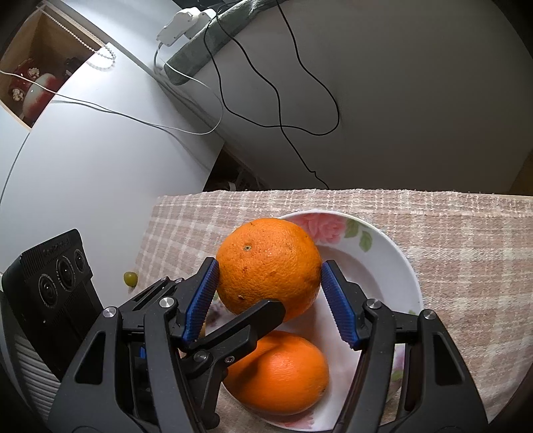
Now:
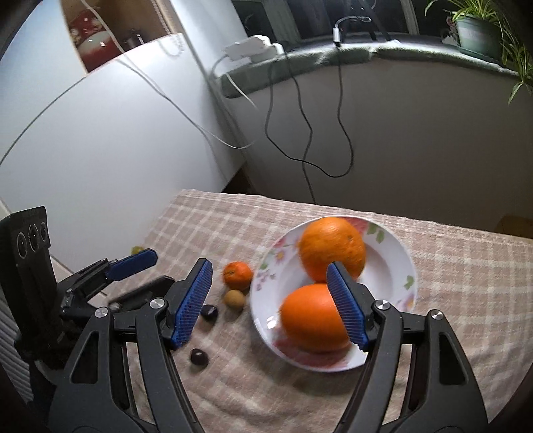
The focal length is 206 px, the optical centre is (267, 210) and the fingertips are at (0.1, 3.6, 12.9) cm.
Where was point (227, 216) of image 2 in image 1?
[192, 224]
